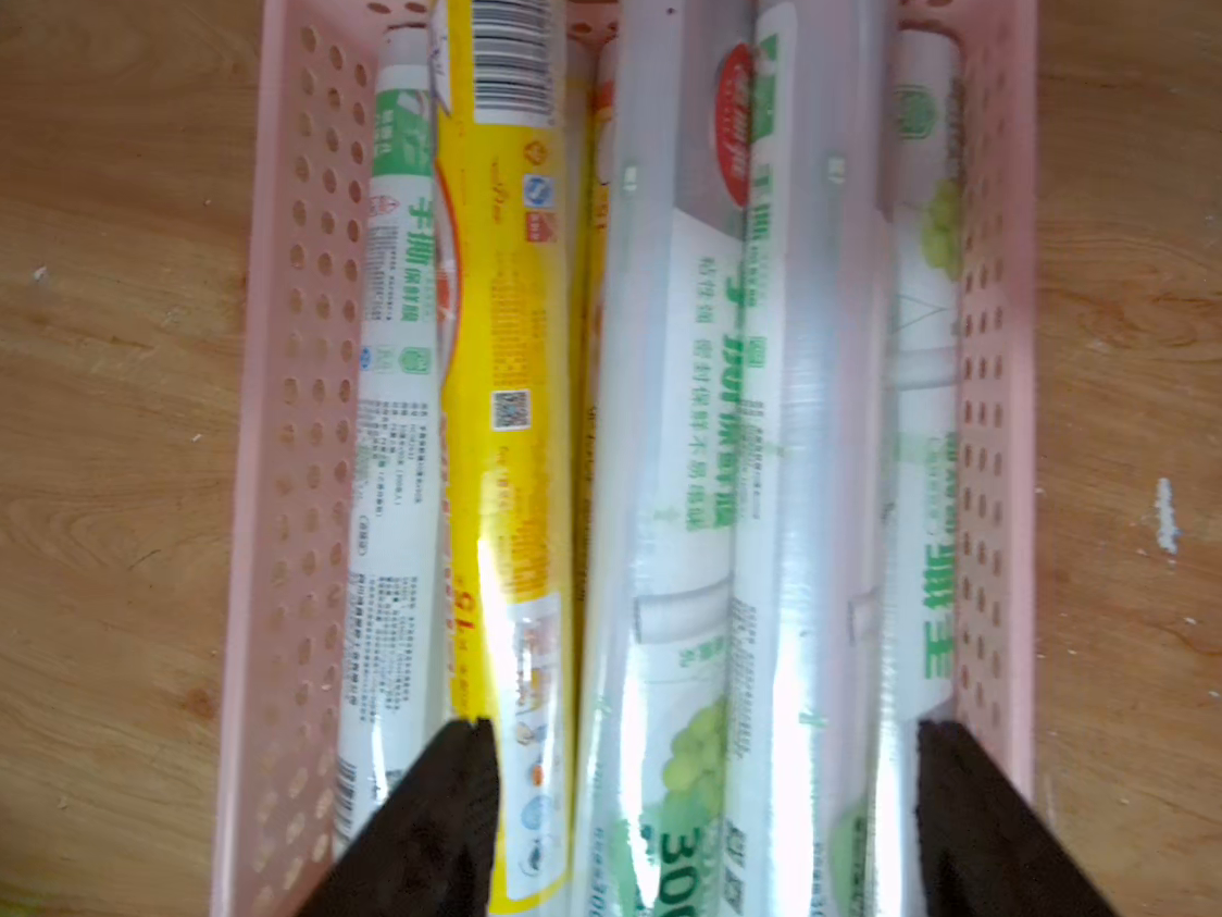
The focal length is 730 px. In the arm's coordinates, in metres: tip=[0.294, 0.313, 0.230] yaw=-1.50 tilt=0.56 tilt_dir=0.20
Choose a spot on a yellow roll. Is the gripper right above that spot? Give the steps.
Yellow roll: at (500, 346)
Going straight down, the gripper lands at: (760, 568)
Gap right in the picture ~ -0.081 m
Gap up in the picture ~ 0.065 m
Picture right, in the arm's axes = (cos(yaw), sin(yaw)) = (cos(-1.50), sin(-1.50)) = (0.071, -0.997)
Picture up, in the arm's axes = (-sin(yaw), cos(yaw)) = (0.997, 0.071)
Move = gap right * picture right + gap up * picture up = -0.081 * (0.071, -0.997) + 0.065 * (0.997, 0.071) = (0.059, 0.085) m
New position = tip + move = (0.294, 0.313) + (0.059, 0.085) = (0.353, 0.398) m
Length of the move = sqrt(0.059**2 + 0.085**2) = 0.103 m
Lined up (within 0.02 m)? 0.103 >= 0.02, so no
